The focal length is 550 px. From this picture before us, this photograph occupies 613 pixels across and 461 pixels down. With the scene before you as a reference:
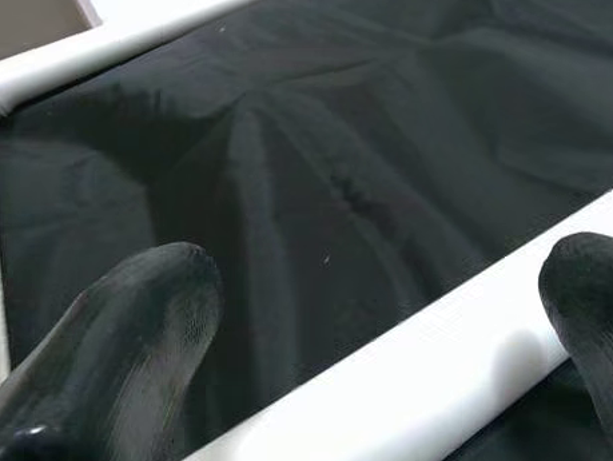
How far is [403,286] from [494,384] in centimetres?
6.5

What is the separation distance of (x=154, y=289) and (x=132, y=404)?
1.7 centimetres

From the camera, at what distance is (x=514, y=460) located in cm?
13.2

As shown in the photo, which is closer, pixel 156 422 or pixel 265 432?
pixel 156 422

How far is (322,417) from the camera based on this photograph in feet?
0.440

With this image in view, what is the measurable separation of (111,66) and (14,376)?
1.583 ft

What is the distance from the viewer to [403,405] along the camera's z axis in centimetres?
13.1

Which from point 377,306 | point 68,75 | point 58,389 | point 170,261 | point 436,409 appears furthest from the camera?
point 68,75

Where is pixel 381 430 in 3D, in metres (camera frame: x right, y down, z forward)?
(0.018, 0.048, 0.130)

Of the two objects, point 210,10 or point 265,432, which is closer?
point 265,432

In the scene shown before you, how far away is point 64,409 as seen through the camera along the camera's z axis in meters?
0.059

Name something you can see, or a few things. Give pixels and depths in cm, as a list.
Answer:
- leg (468,328): 14.1 cm

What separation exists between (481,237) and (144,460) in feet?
0.527

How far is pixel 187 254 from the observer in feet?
0.300

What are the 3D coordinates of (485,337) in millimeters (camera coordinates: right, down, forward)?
(47, 28, 138)

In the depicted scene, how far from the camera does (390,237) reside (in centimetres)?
22.0

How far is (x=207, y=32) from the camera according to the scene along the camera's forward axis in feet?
1.540

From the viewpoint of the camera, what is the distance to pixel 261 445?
0.133m
